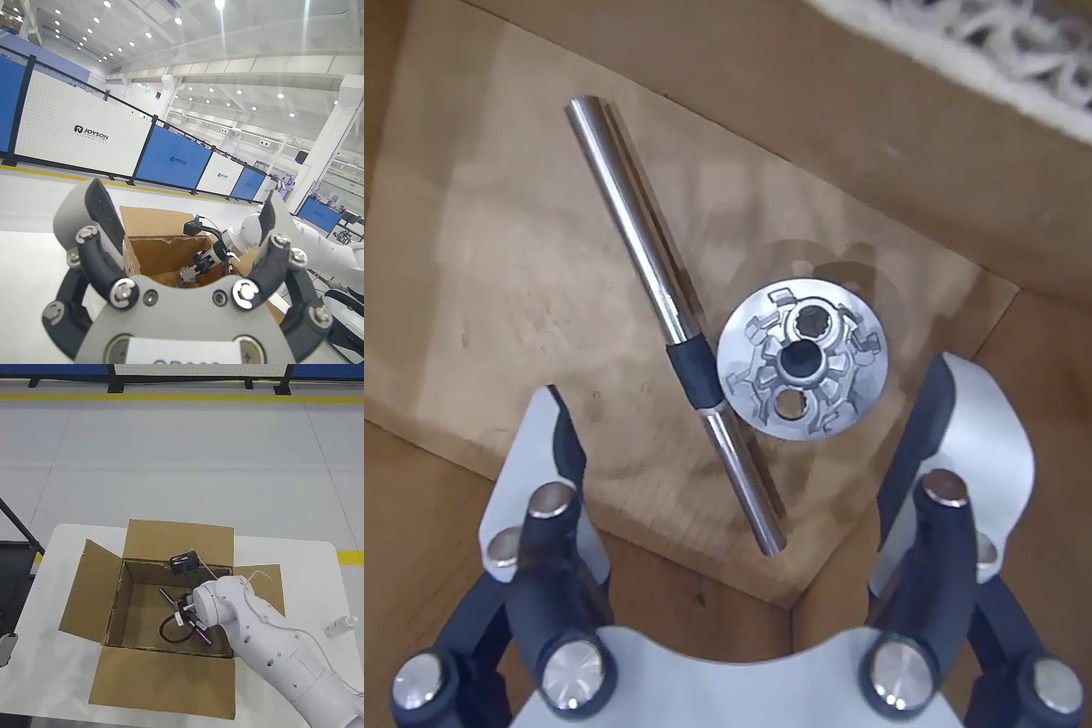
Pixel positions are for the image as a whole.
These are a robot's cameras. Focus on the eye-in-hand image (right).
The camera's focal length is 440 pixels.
The distance from the camera to the holed disc seen at x=801, y=367 minus the distance to the surface at x=531, y=653 comes out to 0.09 m.
The surface at x=626, y=565 appears at a camera distance of 0.25 m.
Measured from the camera, the surface at x=645, y=279 is 0.19 m away.
